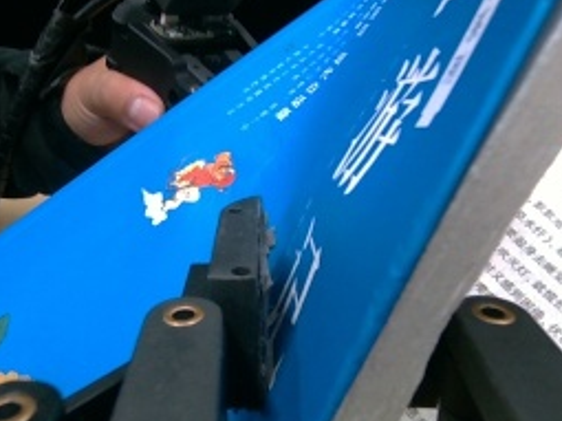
What's the z-distance of point (42, 56) from the camera? Roughly is fine. Use a full sentence. The distance between the lens and point (42, 56) is 25 cm.
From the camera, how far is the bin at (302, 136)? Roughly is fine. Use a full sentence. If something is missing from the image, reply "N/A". N/A
Compute the depth of point (549, 386) in camera coordinates. Roughly is fine. Use a full sentence. Measured from the camera, point (549, 386) is 6 cm away.
